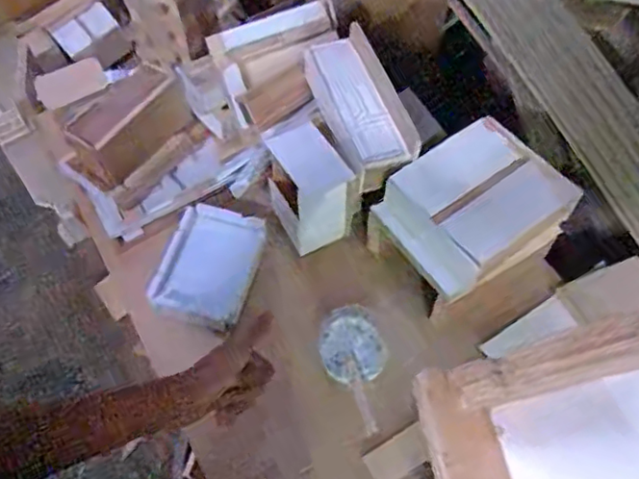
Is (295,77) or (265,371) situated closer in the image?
(265,371)

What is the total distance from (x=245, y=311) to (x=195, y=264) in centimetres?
9.3

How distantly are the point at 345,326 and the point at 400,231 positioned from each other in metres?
0.144

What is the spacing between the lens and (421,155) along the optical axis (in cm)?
73.9

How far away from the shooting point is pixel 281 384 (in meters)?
0.754

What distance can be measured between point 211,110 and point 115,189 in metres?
0.179

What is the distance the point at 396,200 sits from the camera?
73.4 cm

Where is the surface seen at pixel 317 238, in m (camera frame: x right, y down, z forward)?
(-0.003, -0.002, 0.805)

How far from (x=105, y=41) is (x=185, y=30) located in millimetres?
632

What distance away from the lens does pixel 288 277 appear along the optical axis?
0.809 m

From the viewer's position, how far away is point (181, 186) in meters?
0.869

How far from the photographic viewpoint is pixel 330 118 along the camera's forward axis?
81.4 cm

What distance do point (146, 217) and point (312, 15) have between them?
1.253 ft

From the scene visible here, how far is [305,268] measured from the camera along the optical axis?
2.667ft

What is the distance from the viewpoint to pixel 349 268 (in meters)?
0.807

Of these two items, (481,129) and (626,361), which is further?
(481,129)

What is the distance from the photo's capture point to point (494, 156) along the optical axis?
0.744 m

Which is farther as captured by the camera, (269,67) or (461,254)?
(269,67)

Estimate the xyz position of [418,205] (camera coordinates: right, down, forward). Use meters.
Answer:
(0.120, -0.042, 0.733)

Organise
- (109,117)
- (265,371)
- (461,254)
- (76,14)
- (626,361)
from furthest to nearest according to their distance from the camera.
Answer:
(76,14) > (109,117) > (461,254) > (265,371) > (626,361)

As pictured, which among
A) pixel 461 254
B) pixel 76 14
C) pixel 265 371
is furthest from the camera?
pixel 76 14

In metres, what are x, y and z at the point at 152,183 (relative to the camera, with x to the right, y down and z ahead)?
(-0.238, -0.080, 0.835)

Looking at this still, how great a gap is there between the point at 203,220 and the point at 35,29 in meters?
0.911
